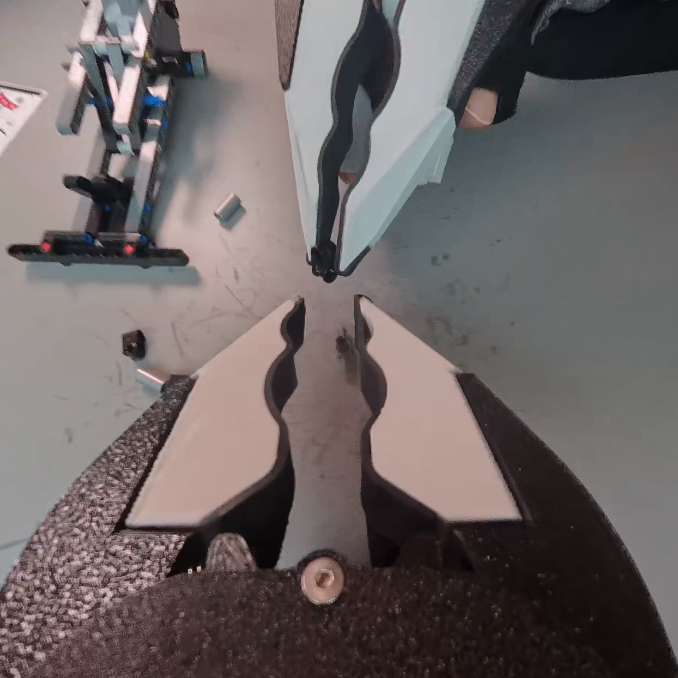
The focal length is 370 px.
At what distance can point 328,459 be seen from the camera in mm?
165

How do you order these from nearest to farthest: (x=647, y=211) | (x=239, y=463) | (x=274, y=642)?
(x=274, y=642) < (x=239, y=463) < (x=647, y=211)

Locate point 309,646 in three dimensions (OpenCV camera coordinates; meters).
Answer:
(-0.004, 0.038, 0.045)

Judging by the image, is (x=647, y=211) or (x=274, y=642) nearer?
(x=274, y=642)

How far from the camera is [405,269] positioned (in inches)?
7.72

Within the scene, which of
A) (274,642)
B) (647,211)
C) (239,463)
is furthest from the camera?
(647,211)

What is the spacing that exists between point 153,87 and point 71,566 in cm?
26.9

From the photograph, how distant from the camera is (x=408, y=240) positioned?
0.202 meters

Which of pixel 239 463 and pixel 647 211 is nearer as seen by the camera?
pixel 239 463

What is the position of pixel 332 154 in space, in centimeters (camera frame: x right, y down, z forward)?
(-0.3, -6.9, 14.2)

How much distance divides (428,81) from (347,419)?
13.2 centimetres

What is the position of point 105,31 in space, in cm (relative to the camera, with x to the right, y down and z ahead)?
(-13.8, -18.1, 22.1)

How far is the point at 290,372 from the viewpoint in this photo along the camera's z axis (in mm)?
105

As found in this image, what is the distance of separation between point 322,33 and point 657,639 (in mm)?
177

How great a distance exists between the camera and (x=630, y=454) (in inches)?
6.09

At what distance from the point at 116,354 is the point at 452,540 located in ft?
0.621

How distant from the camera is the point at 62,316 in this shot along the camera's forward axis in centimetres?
20.4

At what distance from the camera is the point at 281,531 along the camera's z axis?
15.2 centimetres

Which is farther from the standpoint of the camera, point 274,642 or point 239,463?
point 239,463

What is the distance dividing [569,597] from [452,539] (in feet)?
0.056

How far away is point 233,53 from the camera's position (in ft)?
0.883

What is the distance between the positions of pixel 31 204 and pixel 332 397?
0.228 m

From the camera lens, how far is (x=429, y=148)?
125mm
